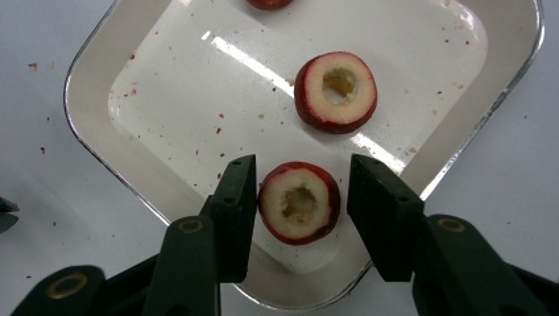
Compute the depth of the tray at x=85, y=73 in camera coordinates. Report lengths in inches. Digits only.

5.2

What depth would a depth sensor at the camera report for pixel x=74, y=188 (inches)? Digits only.

5.7

Work out which of pixel x=227, y=26 and pixel x=174, y=228 is closer to the camera.

pixel x=174, y=228

What is the true 3D distance from pixel x=174, y=228 to the tray at x=85, y=73 (inches)? Digits only.

4.3

What depth would a depth sensor at the camera report for pixel x=226, y=142 (inches)? Digits only.

5.0

camera to pixel x=322, y=273 distance pls
Report lengths in inches. Digits only.

4.5

